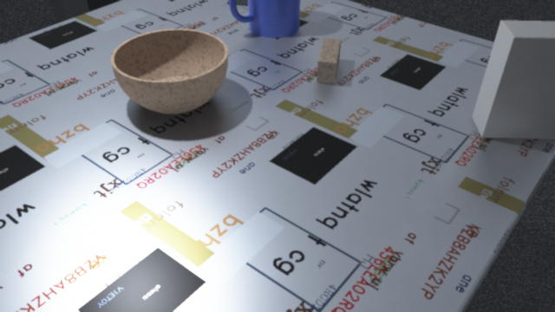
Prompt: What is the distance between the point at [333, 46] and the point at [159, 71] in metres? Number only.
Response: 0.229

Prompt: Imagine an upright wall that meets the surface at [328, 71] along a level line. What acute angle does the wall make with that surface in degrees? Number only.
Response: 0

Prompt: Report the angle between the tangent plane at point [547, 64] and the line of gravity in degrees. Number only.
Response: 0

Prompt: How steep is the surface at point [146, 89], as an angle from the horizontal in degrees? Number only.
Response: 86

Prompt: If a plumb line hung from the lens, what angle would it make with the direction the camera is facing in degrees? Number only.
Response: 52

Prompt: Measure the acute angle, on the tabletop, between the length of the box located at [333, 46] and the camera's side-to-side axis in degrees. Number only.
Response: 80

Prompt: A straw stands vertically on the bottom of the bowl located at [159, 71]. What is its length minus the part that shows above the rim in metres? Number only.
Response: 0.054

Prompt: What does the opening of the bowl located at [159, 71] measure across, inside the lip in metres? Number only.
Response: 0.127

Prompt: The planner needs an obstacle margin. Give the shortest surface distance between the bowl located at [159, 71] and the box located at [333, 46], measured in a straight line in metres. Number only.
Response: 0.115

